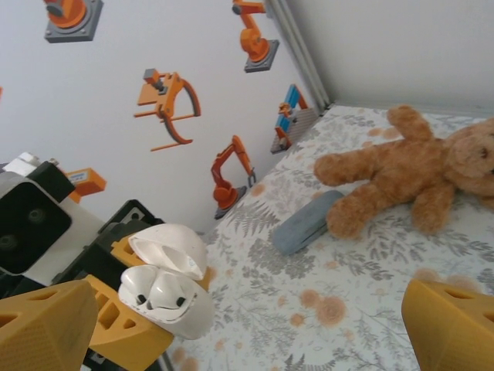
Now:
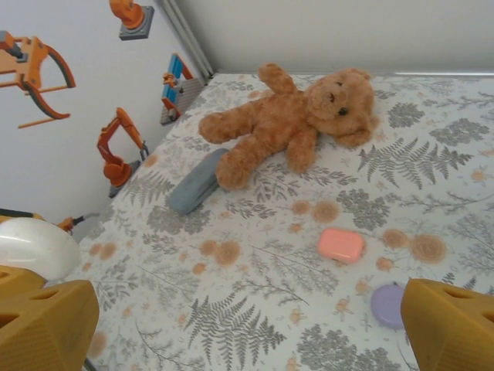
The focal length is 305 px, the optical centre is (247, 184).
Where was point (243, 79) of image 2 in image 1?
[363, 114]
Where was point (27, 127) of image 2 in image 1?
[157, 150]
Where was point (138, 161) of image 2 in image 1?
[245, 187]
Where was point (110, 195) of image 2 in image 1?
[216, 217]
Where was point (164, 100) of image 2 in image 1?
[277, 129]
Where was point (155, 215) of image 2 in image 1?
[257, 248]
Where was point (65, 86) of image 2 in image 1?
[193, 114]
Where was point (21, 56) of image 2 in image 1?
[162, 89]
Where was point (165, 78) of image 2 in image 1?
[281, 108]
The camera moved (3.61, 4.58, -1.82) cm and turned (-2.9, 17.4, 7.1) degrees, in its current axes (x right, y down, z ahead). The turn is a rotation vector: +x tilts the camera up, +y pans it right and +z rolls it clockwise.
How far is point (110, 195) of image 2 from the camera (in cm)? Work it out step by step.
In image 1: (216, 217)
Lens distortion: small
Without the rotation = (216, 217) rotated by (2.9, -17.4, -7.1) degrees = (121, 213)
Parallax in y = 213 - 195 = 18 px
Pixels from centre = 213 - 184 = 29 px
Depth = (focal length * move down - pixels from centre * move ahead) / parallax = (305 * 4.58 - 29 * (-1.82)) / 18 = (1396.9 - (-52.78)) / 18 = 1449.68 / 18 = 80.5 cm
